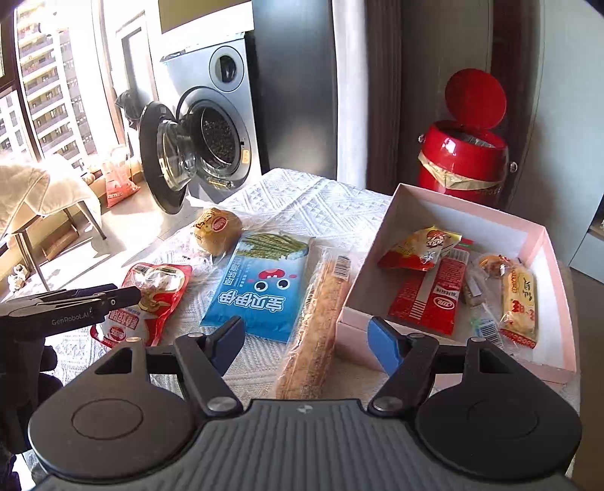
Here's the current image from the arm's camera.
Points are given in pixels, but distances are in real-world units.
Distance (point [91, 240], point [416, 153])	68.3 in
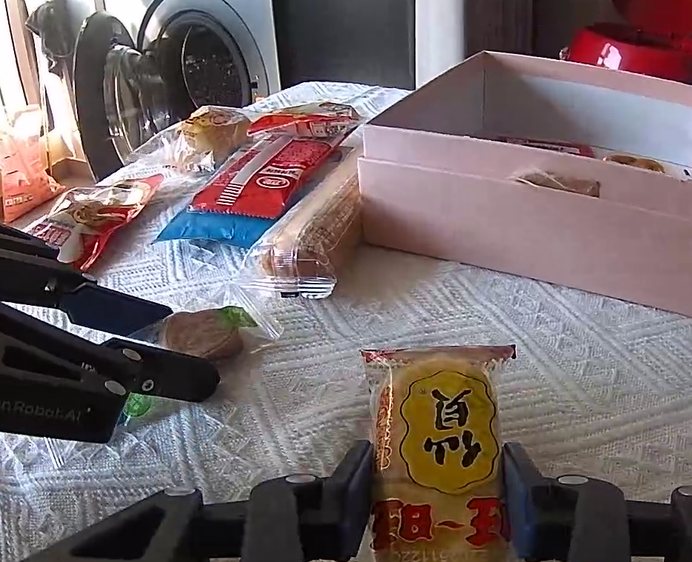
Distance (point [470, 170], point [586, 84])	7.5 in
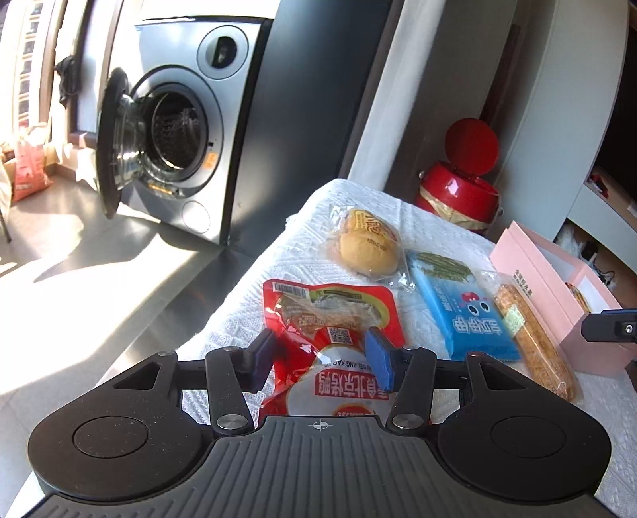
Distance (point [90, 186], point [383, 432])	67.6 in
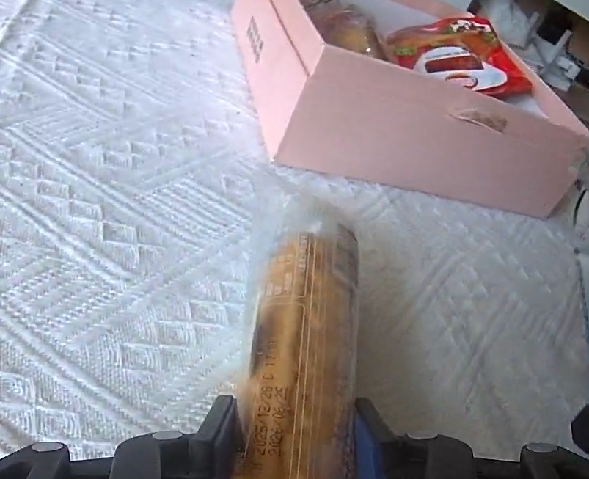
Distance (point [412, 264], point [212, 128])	4.8 in
